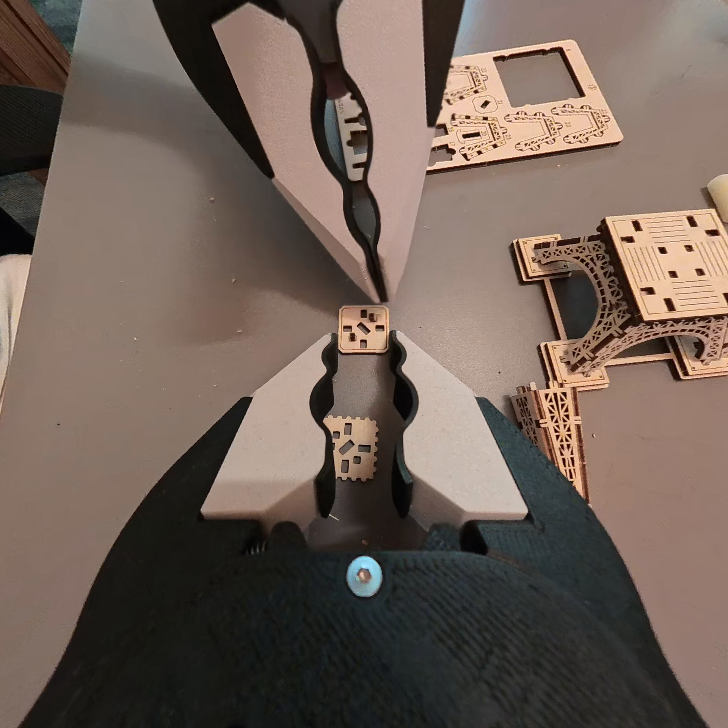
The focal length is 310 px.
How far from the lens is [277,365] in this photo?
0.504 feet

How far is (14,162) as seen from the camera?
0.248 m

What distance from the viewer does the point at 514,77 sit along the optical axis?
7.92 inches

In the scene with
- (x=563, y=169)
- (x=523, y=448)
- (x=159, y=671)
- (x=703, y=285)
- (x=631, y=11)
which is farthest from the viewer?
(x=631, y=11)

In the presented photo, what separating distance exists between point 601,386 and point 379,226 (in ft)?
0.407

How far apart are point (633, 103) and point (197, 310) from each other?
29.2 cm

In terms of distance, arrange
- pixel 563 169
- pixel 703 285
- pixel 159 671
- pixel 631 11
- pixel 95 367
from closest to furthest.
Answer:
pixel 159 671 → pixel 703 285 → pixel 95 367 → pixel 563 169 → pixel 631 11

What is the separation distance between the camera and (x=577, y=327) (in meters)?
0.153

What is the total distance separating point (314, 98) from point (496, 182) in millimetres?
123

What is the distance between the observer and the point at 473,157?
181 mm

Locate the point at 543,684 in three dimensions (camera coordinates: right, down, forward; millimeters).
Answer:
(23, 42, 40)

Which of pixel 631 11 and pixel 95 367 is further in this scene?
pixel 631 11

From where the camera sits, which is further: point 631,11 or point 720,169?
point 631,11

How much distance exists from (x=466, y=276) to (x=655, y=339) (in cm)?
9.6

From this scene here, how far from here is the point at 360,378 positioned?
0.151 metres

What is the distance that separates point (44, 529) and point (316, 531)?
0.398ft

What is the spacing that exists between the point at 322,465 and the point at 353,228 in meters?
0.094

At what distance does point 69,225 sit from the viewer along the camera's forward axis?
0.181 m

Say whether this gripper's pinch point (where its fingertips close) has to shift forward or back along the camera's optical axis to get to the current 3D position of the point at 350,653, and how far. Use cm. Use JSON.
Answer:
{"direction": "back", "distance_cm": 11.1}

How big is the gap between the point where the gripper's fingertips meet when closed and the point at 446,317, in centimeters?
4.4

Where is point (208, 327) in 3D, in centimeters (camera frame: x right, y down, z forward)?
(-8.2, -1.9, 16.1)

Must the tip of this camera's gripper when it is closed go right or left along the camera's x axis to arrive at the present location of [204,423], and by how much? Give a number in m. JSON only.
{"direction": "left", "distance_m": 0.077}

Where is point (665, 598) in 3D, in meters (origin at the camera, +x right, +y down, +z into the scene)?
(0.119, 0.093, 0.121)

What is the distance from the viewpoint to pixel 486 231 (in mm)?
170

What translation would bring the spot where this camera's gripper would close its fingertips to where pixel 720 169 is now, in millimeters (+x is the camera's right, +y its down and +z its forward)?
(205, -97, 23)

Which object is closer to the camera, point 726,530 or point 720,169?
point 726,530

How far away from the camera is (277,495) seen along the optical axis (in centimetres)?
6.6
